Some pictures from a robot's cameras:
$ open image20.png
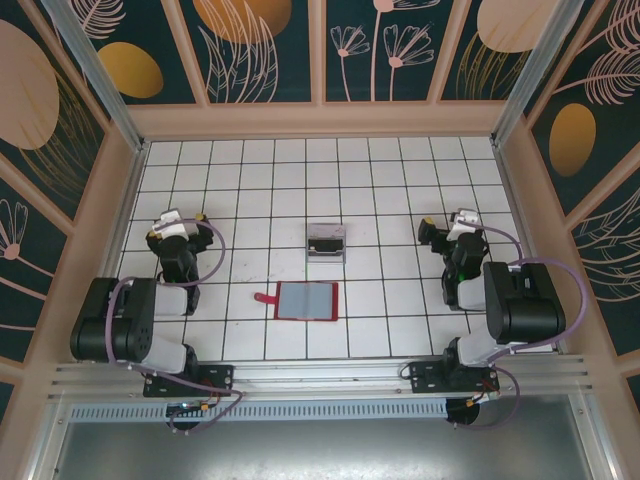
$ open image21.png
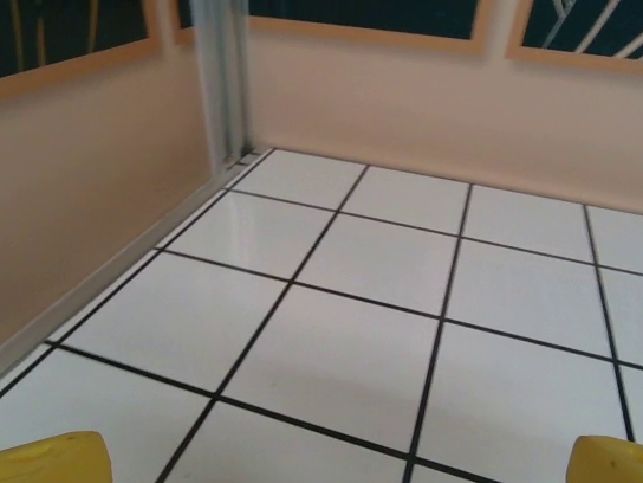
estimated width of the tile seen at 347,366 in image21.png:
9.5 cm.
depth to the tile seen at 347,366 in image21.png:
25.7 cm.
